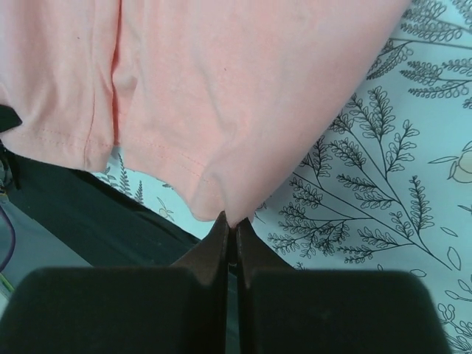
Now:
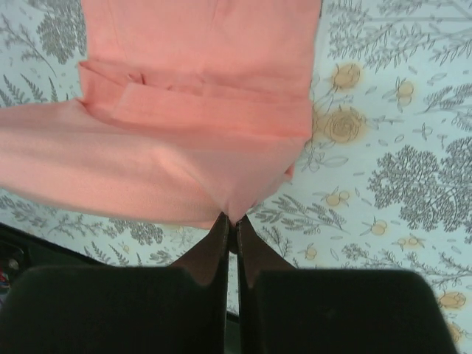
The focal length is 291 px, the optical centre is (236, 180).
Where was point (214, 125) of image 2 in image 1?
out of view
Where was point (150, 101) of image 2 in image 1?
out of view
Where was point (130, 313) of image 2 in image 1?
on the gripper
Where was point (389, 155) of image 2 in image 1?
out of view
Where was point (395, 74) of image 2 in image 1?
out of view
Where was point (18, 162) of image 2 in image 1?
out of view
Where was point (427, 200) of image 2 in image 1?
out of view
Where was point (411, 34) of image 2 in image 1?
out of view
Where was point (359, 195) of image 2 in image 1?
out of view
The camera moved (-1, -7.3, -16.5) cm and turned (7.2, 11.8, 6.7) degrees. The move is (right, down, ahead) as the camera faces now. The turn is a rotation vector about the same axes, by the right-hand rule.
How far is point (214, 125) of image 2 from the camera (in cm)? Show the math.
In image 1: out of view, so can't triangulate
Depth by eye ≈ 24.8 cm
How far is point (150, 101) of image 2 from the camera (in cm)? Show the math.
In image 1: out of view, so can't triangulate
Depth by eye ≈ 26.1 cm
